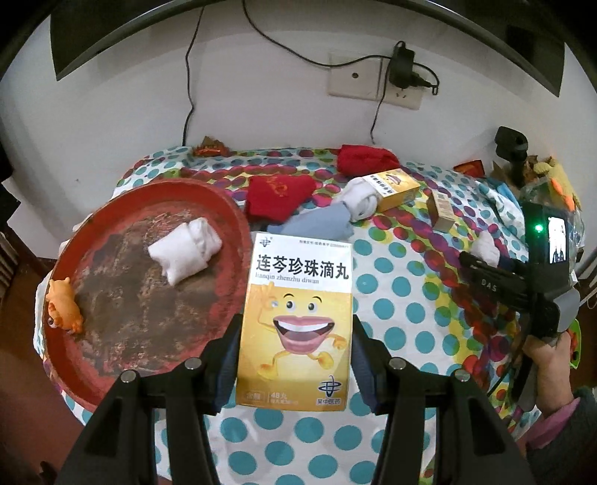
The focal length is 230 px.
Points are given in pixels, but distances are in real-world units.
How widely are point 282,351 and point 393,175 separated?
1.017ft

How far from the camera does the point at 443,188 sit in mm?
346

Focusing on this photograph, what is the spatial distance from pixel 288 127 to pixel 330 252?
0.353m

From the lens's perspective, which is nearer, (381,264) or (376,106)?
(381,264)

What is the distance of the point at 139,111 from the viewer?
0.320 meters

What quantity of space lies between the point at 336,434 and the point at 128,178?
510mm

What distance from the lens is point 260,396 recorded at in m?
0.085

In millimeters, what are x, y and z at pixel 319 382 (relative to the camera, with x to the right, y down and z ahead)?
(11, 55, 89)

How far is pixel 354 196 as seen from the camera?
25.6 centimetres

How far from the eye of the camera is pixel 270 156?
388mm

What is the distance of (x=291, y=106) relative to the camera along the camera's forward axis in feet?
1.113

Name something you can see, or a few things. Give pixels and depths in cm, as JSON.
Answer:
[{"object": "polka-dot tablecloth", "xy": [403, 299], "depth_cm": 22.2}, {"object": "red tray", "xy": [149, 209], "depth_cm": 30.7}, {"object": "yellow medicine box", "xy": [297, 321], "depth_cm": 9.8}]

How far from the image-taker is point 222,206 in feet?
0.882

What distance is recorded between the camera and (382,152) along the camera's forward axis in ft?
1.006

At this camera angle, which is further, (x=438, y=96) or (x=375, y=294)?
(x=438, y=96)

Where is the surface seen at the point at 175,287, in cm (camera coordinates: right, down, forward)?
(-13.3, 3.3, 23.0)

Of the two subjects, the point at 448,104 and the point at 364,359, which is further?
the point at 448,104

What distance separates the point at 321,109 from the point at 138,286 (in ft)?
1.286
